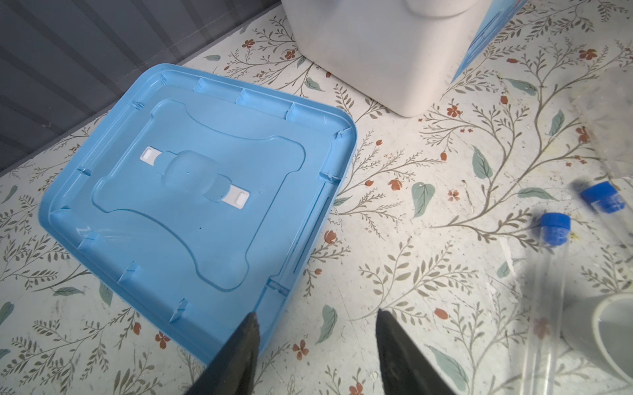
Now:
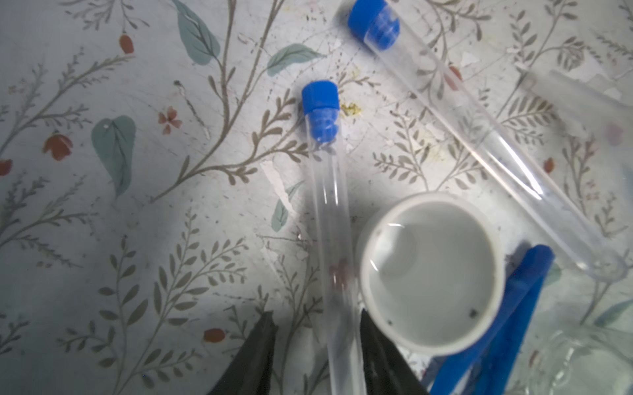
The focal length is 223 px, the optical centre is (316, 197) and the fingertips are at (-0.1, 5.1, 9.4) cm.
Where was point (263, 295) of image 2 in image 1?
[479, 309]
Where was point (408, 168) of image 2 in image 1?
[610, 287]
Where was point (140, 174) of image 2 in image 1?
[429, 213]
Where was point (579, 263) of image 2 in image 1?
out of view
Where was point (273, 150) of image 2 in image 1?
[510, 234]
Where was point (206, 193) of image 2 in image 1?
[462, 237]
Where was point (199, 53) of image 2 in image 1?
[480, 172]
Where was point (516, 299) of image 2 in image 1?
out of view
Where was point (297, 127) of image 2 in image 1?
[529, 229]
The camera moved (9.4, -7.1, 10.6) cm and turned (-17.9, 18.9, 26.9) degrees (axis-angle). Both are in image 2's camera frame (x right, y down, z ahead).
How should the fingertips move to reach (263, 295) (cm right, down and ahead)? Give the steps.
Same point in image 1: (479, 309)
Lens distortion: small
Without the rotation = (479, 309) rotated by (17.9, -18.9, -26.9) degrees = (393, 171)
Parallax in x = 393 − 263 = 130 px
Pixels from centre = 393 − 316 = 77 px
Depth = (focal length × move right − pixels from centre × move ahead) ÷ parallax = (223 × 9.4 − 77 × 10.6) ÷ 130 = (2096.2 − 816.2) ÷ 130 = 1280 ÷ 130 = 9.8 cm
Right of the camera ≈ -2.3 cm
Down from the camera ≈ 4.1 cm
Offset = (right, down, depth) − fingertips = (-2.3, 4.1, 9.8) − (-0.1, 5.1, 9.4) = (-2.2, -1.0, 0.4) cm
Would the fingertips close on that exact spot? maybe
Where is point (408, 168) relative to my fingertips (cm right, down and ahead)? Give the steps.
Same point in image 1: (610, 287)
Lens distortion: small, but non-square pixels can throw off triangulation
Depth by eye ≈ 10.5 cm
Right of the camera = (x − centre x) × depth ÷ focal length = (408 − 316) × 10.5 ÷ 223 = 4.3 cm
Down from the camera = (y − centre y) × depth ÷ focal length = (168 − 197) × 10.5 ÷ 223 = -1.4 cm
Offset = (right, down, depth) − fingertips = (4.3, -1.4, 10.5) − (-0.1, 5.1, 9.4) = (4.4, -6.5, 1.1) cm
Would the fingertips close on that exact spot? no
